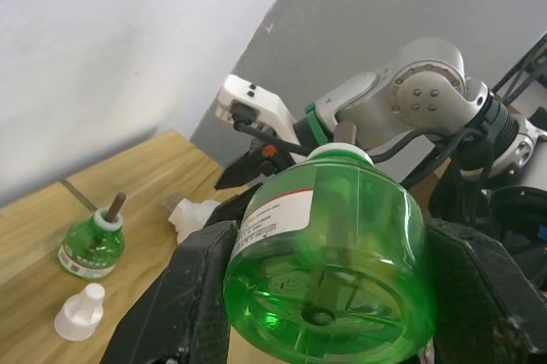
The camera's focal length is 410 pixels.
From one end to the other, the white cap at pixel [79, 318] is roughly 3.8 cm.
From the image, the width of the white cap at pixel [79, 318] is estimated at 2.5 cm.
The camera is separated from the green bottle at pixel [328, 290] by 8.0 cm.
